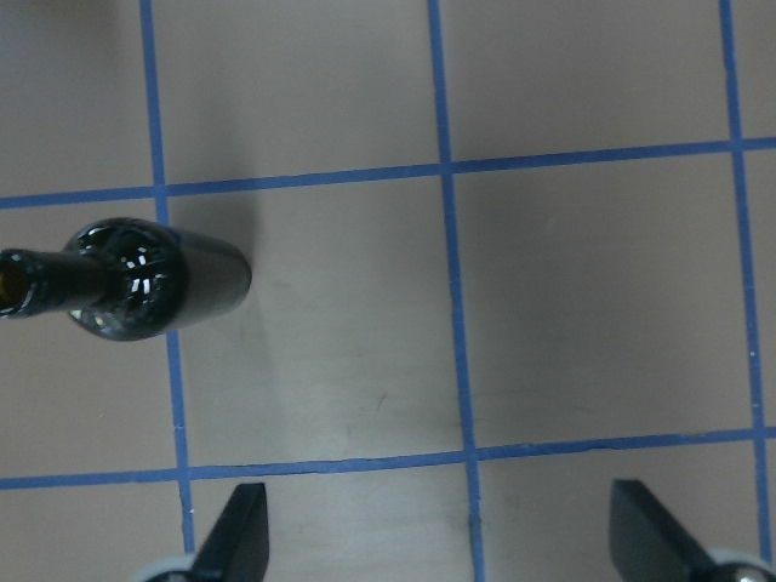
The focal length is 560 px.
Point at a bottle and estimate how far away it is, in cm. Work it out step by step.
Location: (130, 278)
Endpoints: (125, 218), (125, 340)
Apparent span = 340 - 218 = 122 px
True span ~ 6.8 cm
Distance = focal length * true span / apparent span = 560 * 6.8 / 122 = 31.2 cm
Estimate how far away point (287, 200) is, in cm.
46.7
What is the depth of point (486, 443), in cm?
46.8
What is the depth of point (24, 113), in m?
0.47
